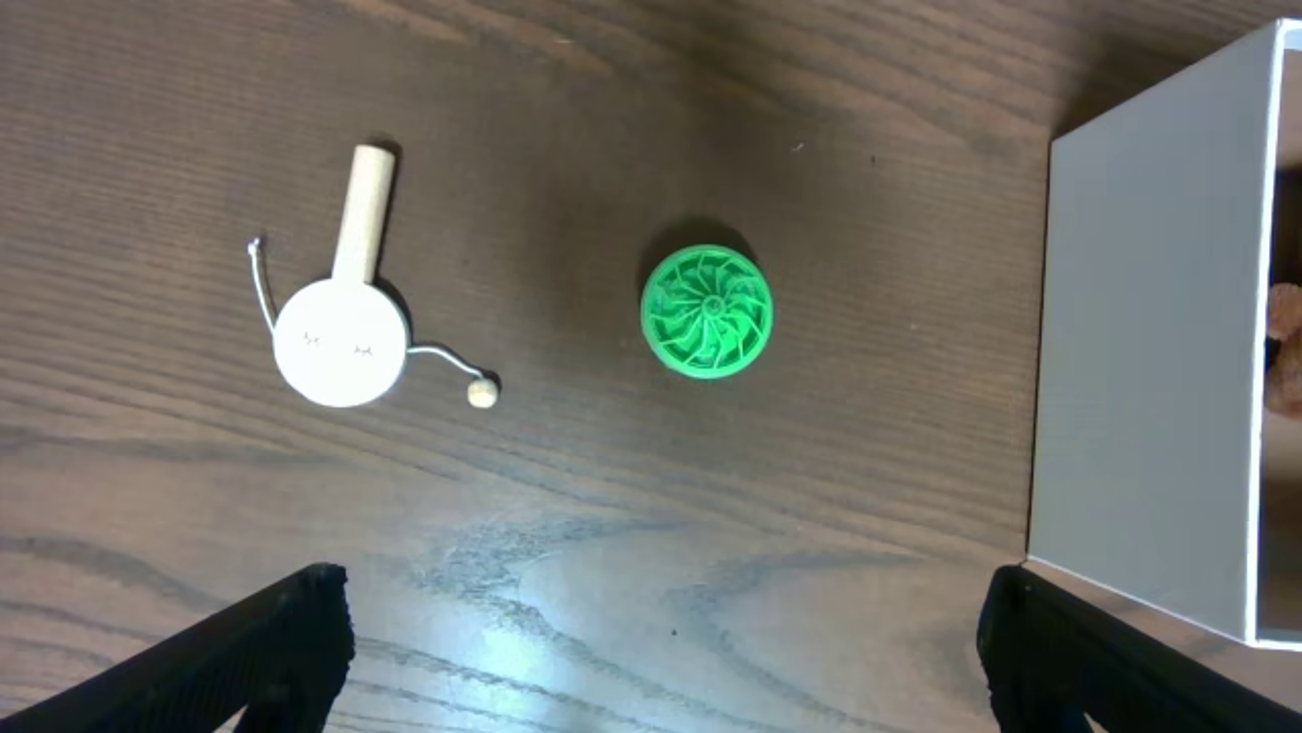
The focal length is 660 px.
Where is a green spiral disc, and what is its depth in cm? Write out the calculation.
Location: (706, 298)
Edge pixels: (706, 245), (706, 377)
Apparent size = 377 − 245 = 132 px
Physical size ≈ 5.1 cm
Depth = focal length × physical size ÷ apparent size = 660 × 5.1 ÷ 132 = 25.5 cm
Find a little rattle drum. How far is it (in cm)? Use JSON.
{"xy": [340, 332], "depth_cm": 25.8}
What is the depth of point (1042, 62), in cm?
29.7
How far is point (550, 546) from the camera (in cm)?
27.3
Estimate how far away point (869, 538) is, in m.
0.284
